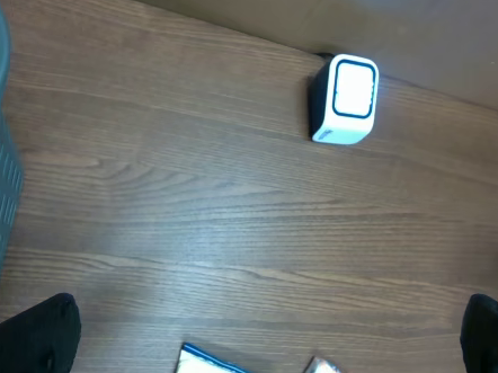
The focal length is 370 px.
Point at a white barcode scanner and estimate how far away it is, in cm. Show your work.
Position in the image: (344, 87)
Edges: (343, 54), (343, 143)
Size in pixels = 143 - 54 = 89 px
Real size ≈ 13.9 cm
Distance = focal length * real size / size in pixels = 370 * 13.9 / 89 = 57.8 cm
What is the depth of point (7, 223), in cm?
38.7
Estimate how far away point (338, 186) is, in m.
0.609
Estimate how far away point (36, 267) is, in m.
0.428
